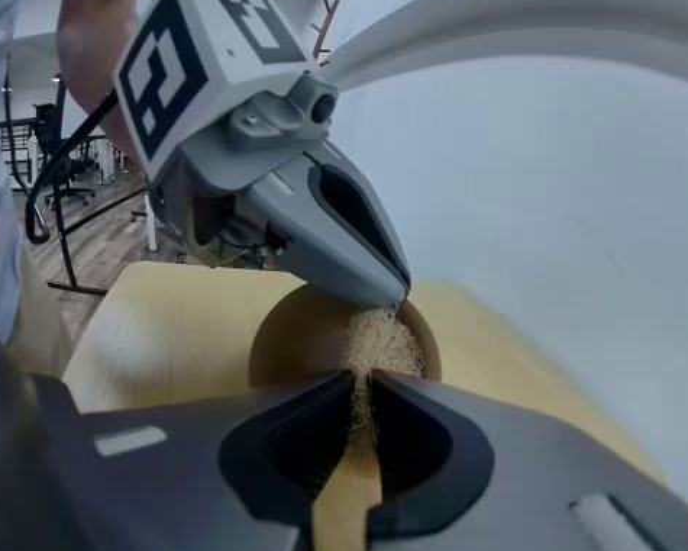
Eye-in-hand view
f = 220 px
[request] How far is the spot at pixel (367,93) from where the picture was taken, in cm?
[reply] 80.2
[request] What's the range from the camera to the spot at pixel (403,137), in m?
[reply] 0.625
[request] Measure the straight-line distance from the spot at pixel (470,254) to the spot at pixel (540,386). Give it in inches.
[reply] 12.1
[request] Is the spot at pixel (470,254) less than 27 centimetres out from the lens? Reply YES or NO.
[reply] NO.
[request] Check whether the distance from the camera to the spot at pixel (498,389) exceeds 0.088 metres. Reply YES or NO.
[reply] YES.
